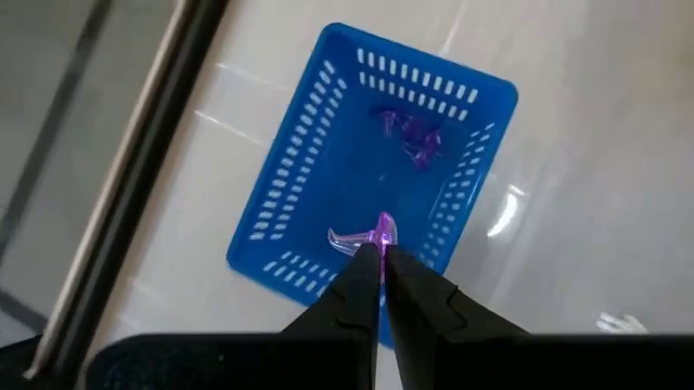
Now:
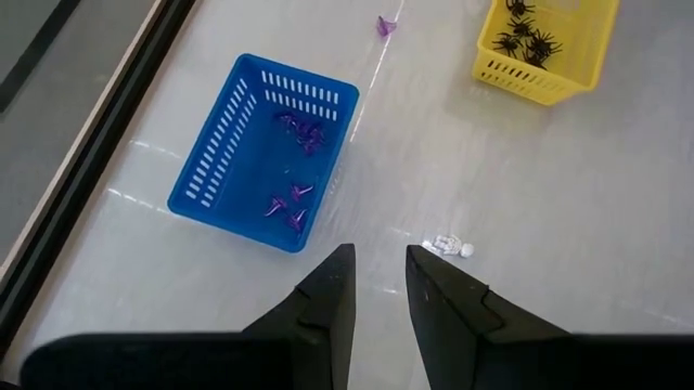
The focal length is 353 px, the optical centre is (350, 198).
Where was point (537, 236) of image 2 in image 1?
out of view
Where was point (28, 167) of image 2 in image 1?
[123, 99]
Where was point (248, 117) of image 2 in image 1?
[335, 111]
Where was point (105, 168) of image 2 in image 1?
[161, 171]
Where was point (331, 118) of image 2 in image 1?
[456, 117]
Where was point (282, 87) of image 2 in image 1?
[387, 71]
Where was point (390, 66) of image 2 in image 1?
[560, 25]
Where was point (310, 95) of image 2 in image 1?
[430, 87]
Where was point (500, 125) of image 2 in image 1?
out of view
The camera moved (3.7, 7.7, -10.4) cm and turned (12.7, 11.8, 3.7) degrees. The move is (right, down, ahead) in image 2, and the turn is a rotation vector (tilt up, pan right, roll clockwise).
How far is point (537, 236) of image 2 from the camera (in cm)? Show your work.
In image 1: out of view, so can't triangulate
Depth ≈ 33.4 cm
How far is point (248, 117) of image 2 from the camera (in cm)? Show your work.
In image 1: (335, 111)
Lens distortion: small
Without the rotation = (335, 111) rotated by (-12.7, -11.8, -3.7) degrees = (259, 193)
Shift in y = 193 − 117 = 76 px
Pixels from centre = 193 − 198 = -5 px
Depth = (focal length × move down − pixels from centre × move ahead) ÷ shift = (353 × 7.7 − (-5) × (-10.4)) ÷ 76 = (2718.1 − 52) ÷ 76 = 2666.1 ÷ 76 = 35.1 cm
